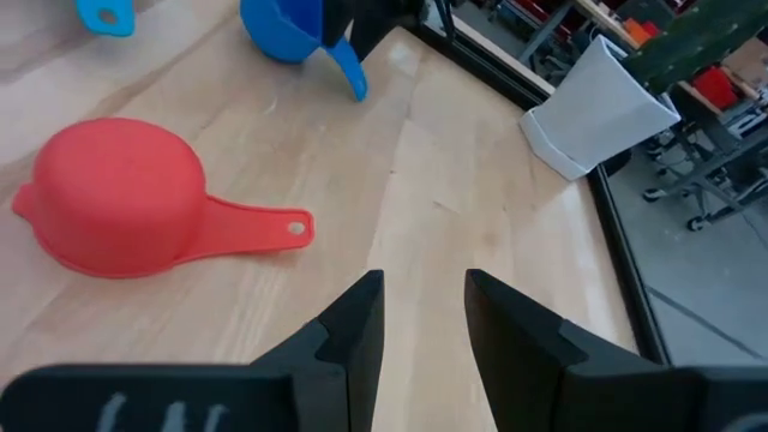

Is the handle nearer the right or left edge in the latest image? left
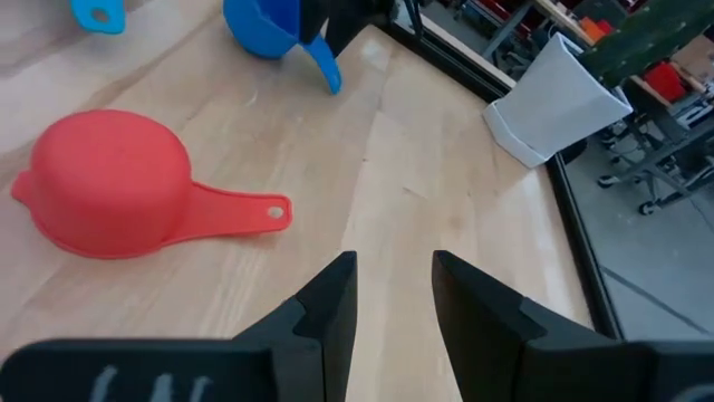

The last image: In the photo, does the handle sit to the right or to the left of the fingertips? left
